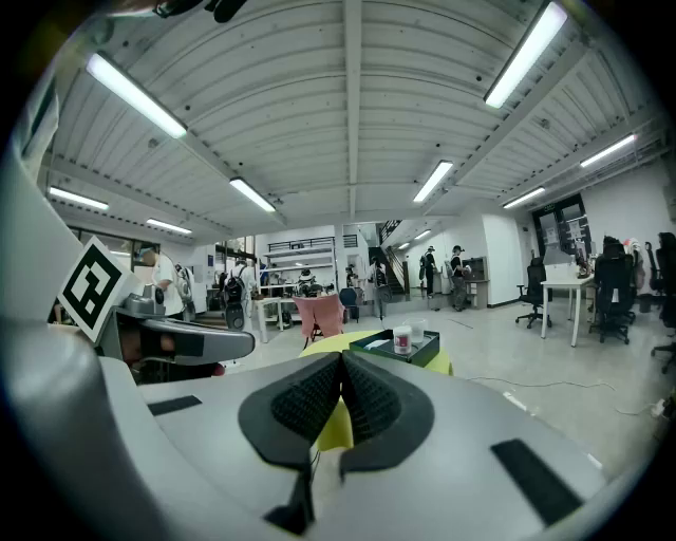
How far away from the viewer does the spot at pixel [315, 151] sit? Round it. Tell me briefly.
The distance from the camera to the spot at pixel [315, 151] is 7 ft.
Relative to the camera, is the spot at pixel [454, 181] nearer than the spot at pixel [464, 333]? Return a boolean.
false
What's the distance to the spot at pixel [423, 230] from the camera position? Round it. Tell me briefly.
The spot at pixel [423, 230] appears at a camera distance of 17 ft.
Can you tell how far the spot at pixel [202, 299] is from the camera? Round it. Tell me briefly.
The estimated depth of the spot at pixel [202, 299] from the camera is 15 ft.
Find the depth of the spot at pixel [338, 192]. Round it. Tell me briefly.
The spot at pixel [338, 192] has a depth from the camera of 11 ft.
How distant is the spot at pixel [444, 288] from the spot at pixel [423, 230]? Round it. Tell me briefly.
The spot at pixel [423, 230] and the spot at pixel [444, 288] are 7 ft apart.
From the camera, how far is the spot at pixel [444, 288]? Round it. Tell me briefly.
Looking through the camera, the spot at pixel [444, 288] is about 15 ft away.
